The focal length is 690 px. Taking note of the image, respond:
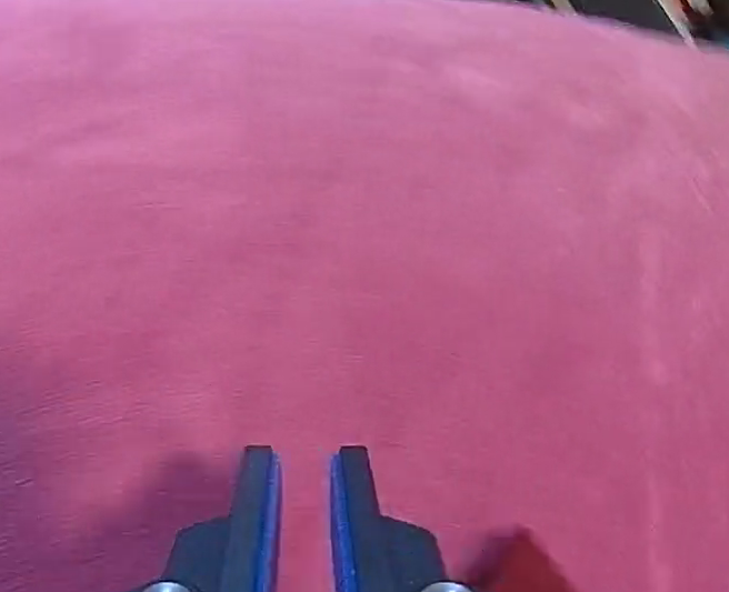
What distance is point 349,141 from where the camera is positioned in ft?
0.779

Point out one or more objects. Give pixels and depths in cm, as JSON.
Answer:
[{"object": "red garment", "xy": [540, 575], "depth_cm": 21.0}, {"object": "bare pink blanket", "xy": [206, 199], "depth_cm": 19.4}]

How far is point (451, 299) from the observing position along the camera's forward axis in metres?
0.235

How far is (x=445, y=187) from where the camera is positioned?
0.844 ft

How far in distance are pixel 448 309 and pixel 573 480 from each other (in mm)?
78

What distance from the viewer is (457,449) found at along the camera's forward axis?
211 mm

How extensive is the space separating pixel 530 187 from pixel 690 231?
0.154 meters

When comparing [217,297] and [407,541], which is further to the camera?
[217,297]

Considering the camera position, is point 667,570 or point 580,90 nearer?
point 667,570

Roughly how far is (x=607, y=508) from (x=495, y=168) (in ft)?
0.473

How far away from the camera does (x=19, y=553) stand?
128 millimetres

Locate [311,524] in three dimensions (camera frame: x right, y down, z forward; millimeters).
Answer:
(-13, 59, 172)

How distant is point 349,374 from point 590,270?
5.77 inches

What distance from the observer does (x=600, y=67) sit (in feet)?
1.321

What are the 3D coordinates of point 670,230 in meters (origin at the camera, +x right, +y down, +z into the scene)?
(0.174, -0.036, 0.363)

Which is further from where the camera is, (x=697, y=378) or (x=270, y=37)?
(x=697, y=378)

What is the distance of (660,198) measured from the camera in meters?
0.372

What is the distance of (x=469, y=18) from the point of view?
0.332 meters
